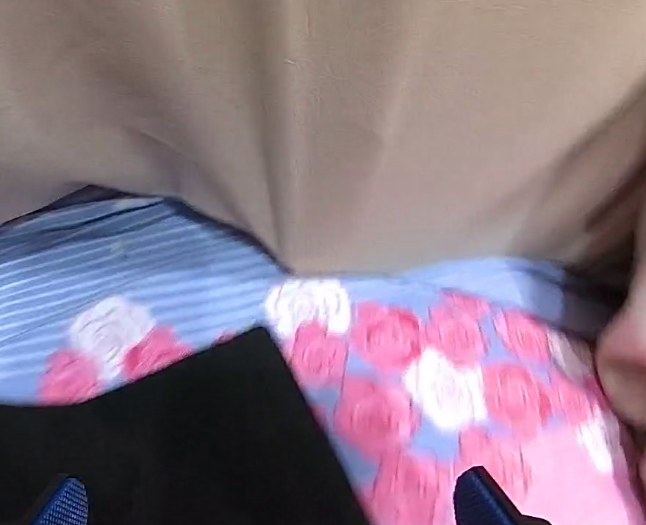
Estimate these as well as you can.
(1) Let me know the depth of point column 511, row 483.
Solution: Point column 511, row 483 sits about 16.0 cm away.
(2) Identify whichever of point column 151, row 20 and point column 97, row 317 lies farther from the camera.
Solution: It would be point column 97, row 317.
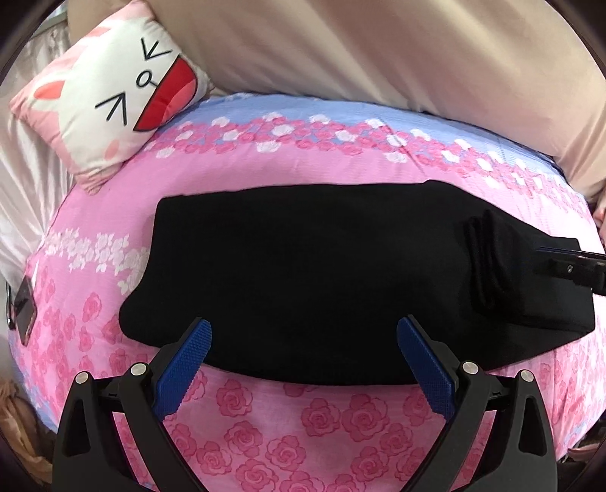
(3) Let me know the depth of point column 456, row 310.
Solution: Point column 456, row 310 sits about 18.2 cm away.
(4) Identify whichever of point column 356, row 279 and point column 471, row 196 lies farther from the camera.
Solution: It would be point column 471, row 196.
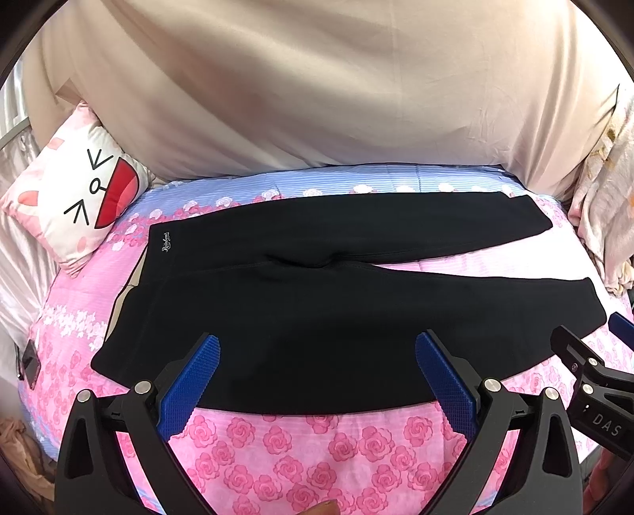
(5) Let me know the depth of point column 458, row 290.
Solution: Point column 458, row 290 sits about 30.7 cm away.
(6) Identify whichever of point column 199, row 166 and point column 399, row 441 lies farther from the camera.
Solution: It would be point column 199, row 166.
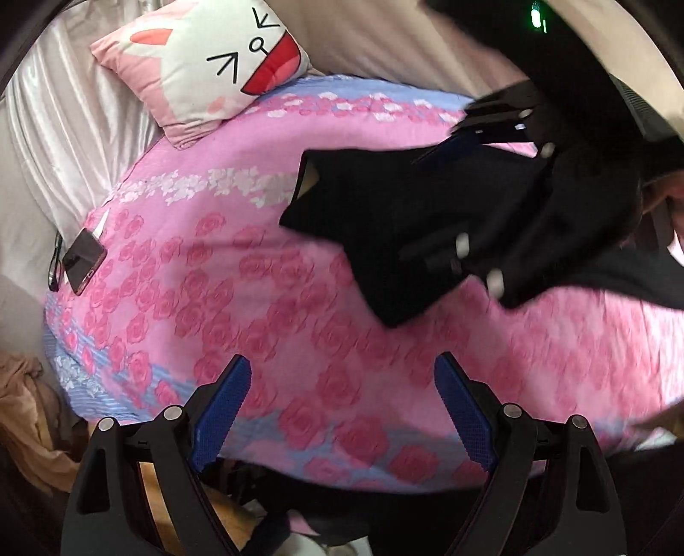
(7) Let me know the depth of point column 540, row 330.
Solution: Point column 540, row 330 sits about 18.8 cm away.
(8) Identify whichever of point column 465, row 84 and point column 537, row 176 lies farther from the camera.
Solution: It would be point column 465, row 84.
